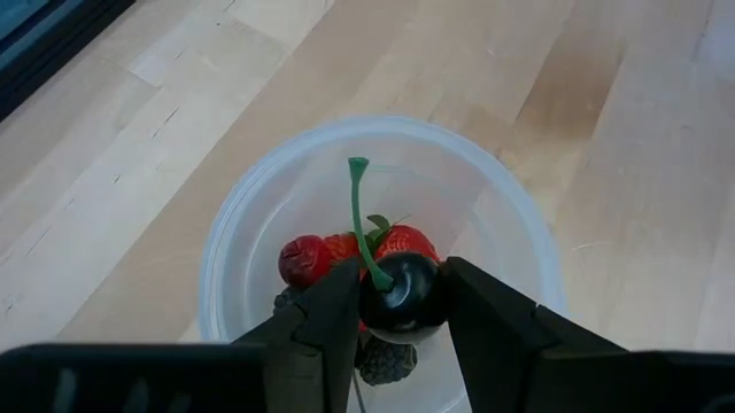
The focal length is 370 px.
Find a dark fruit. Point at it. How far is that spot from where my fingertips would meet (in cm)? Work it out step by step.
Where the fingertips would meet: pixel (405, 275), depth ≈ 11.0 cm
Dark fruit: pixel (392, 359), depth ≈ 15.9 cm
Forward = object depth − fingertip depth = 15.9 − 11.0 = 4.9 cm
Right of the fingertips ≈ -0.1 cm
Down from the fingertips ≈ 4.5 cm
Distance = √(forward² + right² + down²) = √(4.9² + (-0.1)² + 4.5²) = 6.7 cm
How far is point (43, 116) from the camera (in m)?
0.200
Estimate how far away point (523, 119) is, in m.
0.237
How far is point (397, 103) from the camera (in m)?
0.229
